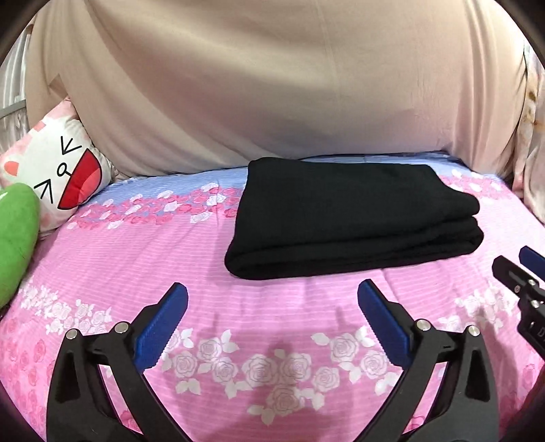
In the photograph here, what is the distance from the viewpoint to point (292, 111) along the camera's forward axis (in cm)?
32.9

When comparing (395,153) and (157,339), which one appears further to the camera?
(395,153)

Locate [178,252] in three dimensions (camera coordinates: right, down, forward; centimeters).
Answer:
(-11.6, 4.0, 24.5)

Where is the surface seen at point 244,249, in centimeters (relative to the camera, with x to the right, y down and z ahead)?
(-2.5, 2.6, 19.2)

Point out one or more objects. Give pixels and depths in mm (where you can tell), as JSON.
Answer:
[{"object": "pink rose-print bed sheet", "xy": [143, 272], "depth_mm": 218}, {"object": "black pants", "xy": [354, 218]}]

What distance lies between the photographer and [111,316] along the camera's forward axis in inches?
6.28

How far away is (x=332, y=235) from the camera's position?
188mm

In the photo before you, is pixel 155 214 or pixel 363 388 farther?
pixel 155 214

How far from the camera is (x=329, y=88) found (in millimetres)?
285

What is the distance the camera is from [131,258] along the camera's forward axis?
0.242 meters

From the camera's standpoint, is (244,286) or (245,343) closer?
(245,343)

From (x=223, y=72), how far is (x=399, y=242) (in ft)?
1.152

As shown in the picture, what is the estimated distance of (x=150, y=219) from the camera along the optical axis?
12.84 inches

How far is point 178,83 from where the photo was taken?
0.981 feet

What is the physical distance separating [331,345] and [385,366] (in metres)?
0.047

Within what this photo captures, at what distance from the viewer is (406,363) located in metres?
0.052

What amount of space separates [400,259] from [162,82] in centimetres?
47.7

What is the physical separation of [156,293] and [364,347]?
0.204 meters
